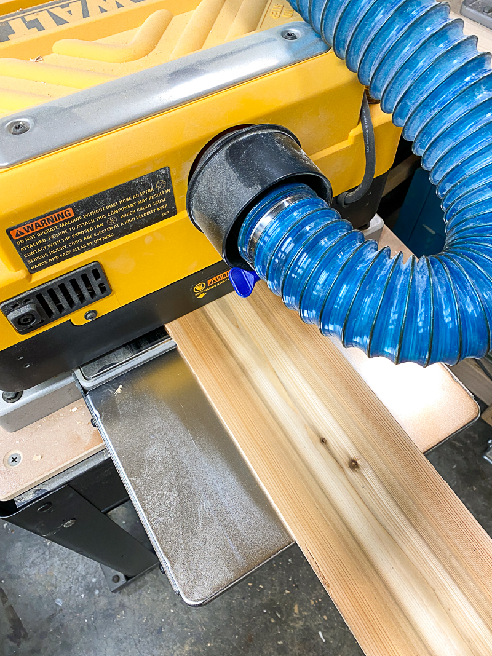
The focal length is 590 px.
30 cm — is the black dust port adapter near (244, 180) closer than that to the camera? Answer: No
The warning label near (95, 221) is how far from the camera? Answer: Around 45.8 cm.
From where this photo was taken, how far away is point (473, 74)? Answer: It's 43.2 cm away.
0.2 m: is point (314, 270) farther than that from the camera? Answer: Yes
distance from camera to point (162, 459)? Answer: I'd say 55.7 cm.
